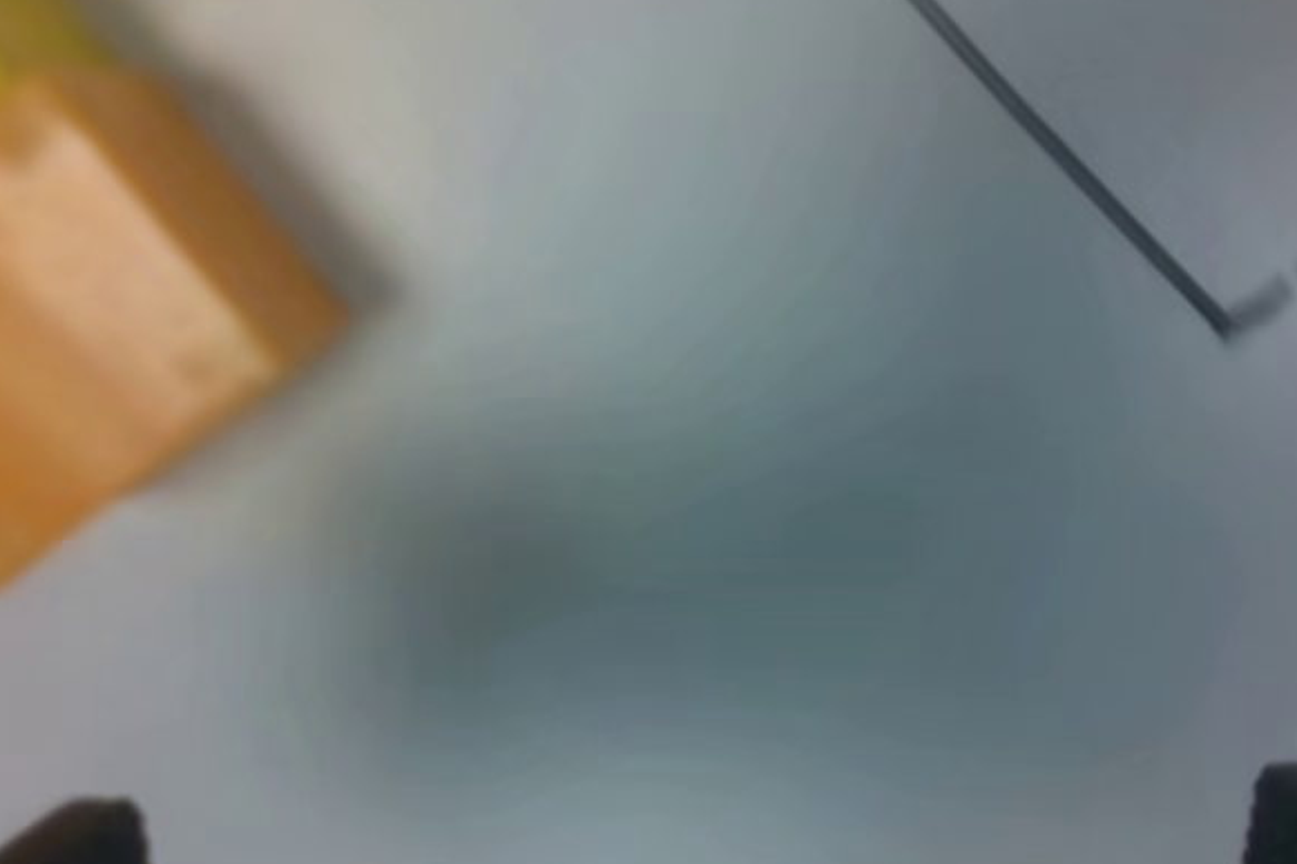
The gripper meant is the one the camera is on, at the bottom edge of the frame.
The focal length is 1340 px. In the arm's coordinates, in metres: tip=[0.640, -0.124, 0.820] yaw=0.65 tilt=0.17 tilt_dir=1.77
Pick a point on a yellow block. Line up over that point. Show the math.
Yellow block: pixel (32, 18)
Spot straight below the gripper: (625, 617)
Error right in the picture ≈ -0.068 m
Error up in the picture ≈ 0.077 m
Picture right, in the arm's axes = (cos(yaw), sin(yaw)) = (cos(0.65), sin(0.65)) = (0.796, 0.605)
Picture up, in the arm's axes = (-sin(yaw), cos(yaw)) = (-0.605, 0.796)
Move = error right * picture right + error up * picture up = -0.068 * (0.796, 0.605) + 0.077 * (-0.605, 0.796) = (-0.101, 0.020) m
Target = tip + move = (0.640, -0.124) + (-0.101, 0.020) = (0.539, -0.104) m
Length of the move = sqrt((-0.101)^2 + 0.020^2) = 0.103 m
Lined up already (within 0.02 m)? 0.103 >= 0.02, so no
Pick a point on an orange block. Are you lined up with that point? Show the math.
Orange block: pixel (114, 298)
Spot straight below the gripper: (625, 617)
Error right in the picture ≈ -0.056 m
Error up in the picture ≈ 0.047 m
Picture right, in the arm's axes = (cos(yaw), sin(yaw)) = (cos(0.65), sin(0.65)) = (0.796, 0.605)
Picture up, in the arm's axes = (-sin(yaw), cos(yaw)) = (-0.605, 0.796)
Move = error right * picture right + error up * picture up = -0.056 * (0.796, 0.605) + 0.047 * (-0.605, 0.796) = (-0.073, 0.004) m
Target = tip + move = (0.640, -0.124) + (-0.073, 0.004) = (0.567, -0.120) m
Length of the move = sqrt((-0.073)^2 + 0.004^2) = 0.073 m
Lined up (within 0.02 m)? 0.073 >= 0.02, so no
